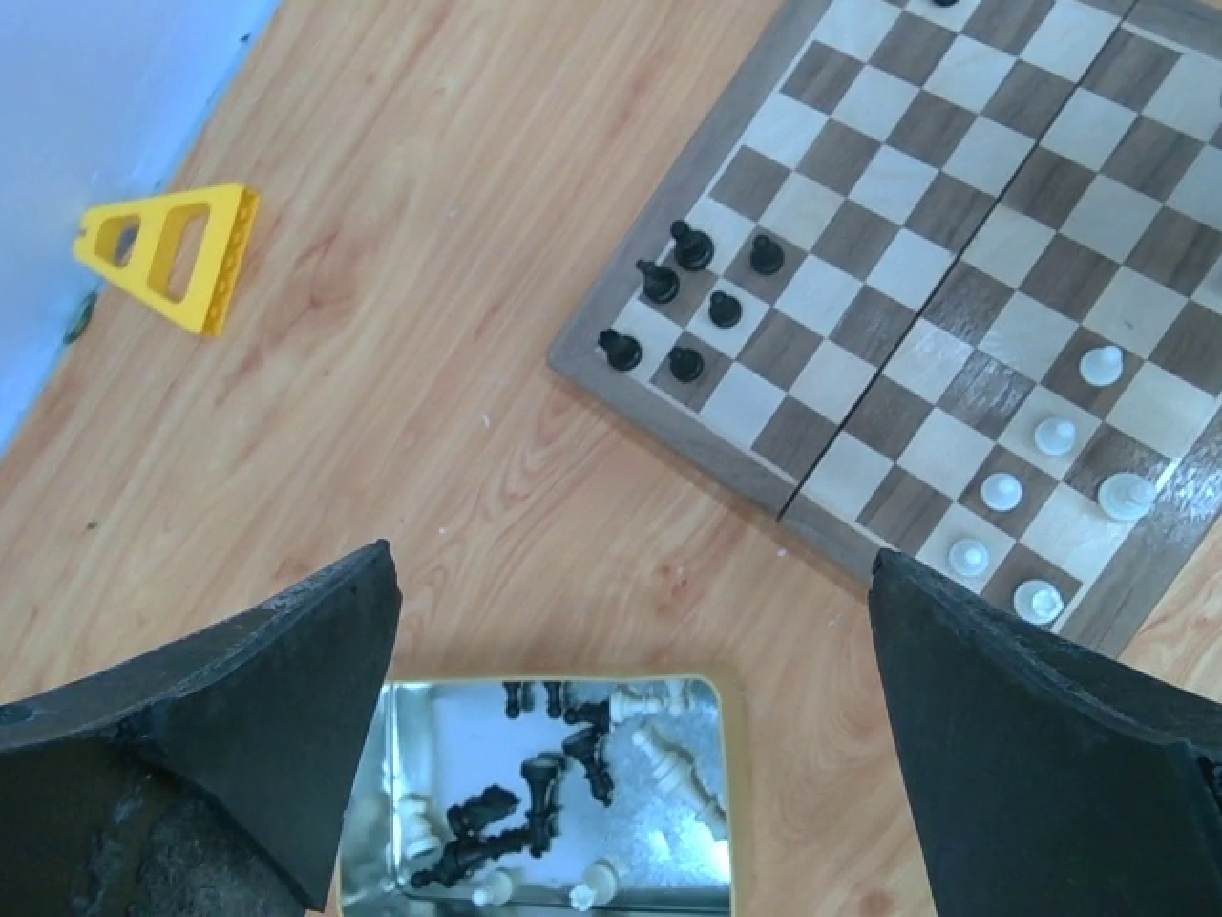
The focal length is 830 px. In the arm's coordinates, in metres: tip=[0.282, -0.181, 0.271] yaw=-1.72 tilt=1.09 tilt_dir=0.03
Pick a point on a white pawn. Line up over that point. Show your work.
White pawn: at (1100, 362)
Spot straight below the gripper: (807, 594)
Gap right in the image ~ 0.126 m
Gap up in the image ~ 0.095 m
Image right, in the arm's axes = (cos(yaw), sin(yaw)) = (cos(-1.72), sin(-1.72)) = (-0.149, -0.989)
Image up, in the arm's axes = (-sin(yaw), cos(yaw)) = (0.989, -0.149)
Move = gap right * image right + gap up * image up = 0.126 * (-0.149, -0.989) + 0.095 * (0.989, -0.149) = (0.075, -0.139) m
Target = tip + move = (0.282, -0.181) + (0.075, -0.139) = (0.357, -0.320) m
Length of the move = sqrt(0.075**2 + (-0.139)**2) = 0.158 m
Lined up before the move (within 0.02 m)? 0.158 >= 0.02, so no
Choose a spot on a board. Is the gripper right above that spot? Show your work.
Board: at (982, 157)
Spot straight below the gripper: (807, 594)
Gap right in the image ~ 0.086 m
Gap up in the image ~ 0.194 m
Image right, in the arm's axes = (cos(yaw), sin(yaw)) = (cos(-1.72), sin(-1.72)) = (-0.149, -0.989)
Image up, in the arm's axes = (-sin(yaw), cos(yaw)) = (0.989, -0.149)
Move = gap right * image right + gap up * image up = 0.086 * (-0.149, -0.989) + 0.194 * (0.989, -0.149) = (0.179, -0.114) m
Target = tip + move = (0.282, -0.181) + (0.179, -0.114) = (0.461, -0.295) m
Length of the move = sqrt(0.179**2 + (-0.114)**2) = 0.212 m
Lined up (within 0.02 m)? 0.212 >= 0.02, so no
